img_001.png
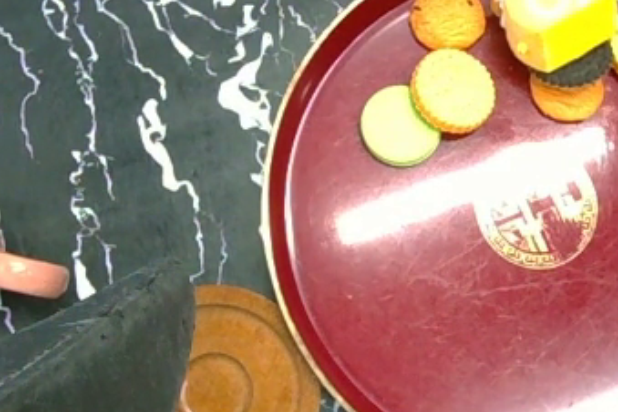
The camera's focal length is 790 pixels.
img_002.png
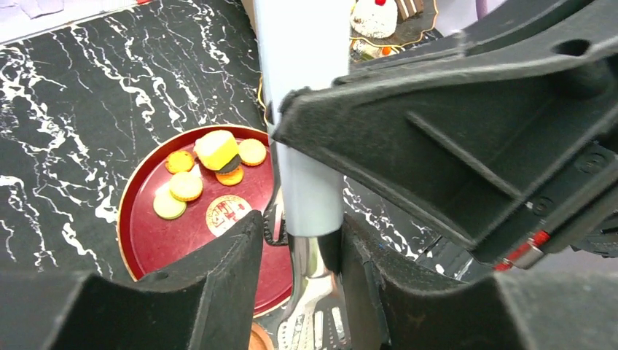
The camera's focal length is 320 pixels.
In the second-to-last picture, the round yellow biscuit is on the right.
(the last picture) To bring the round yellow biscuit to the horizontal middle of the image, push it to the right.
